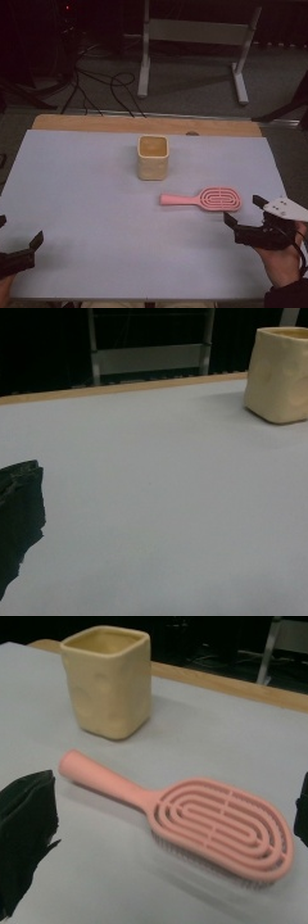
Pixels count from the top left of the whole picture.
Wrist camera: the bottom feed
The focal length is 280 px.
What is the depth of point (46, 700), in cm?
43.4
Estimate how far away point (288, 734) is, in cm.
35.4
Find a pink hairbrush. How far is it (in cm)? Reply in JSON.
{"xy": [197, 811], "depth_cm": 23.3}
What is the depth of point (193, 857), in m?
0.24
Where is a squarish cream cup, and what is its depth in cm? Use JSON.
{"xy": [109, 678], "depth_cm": 28.8}
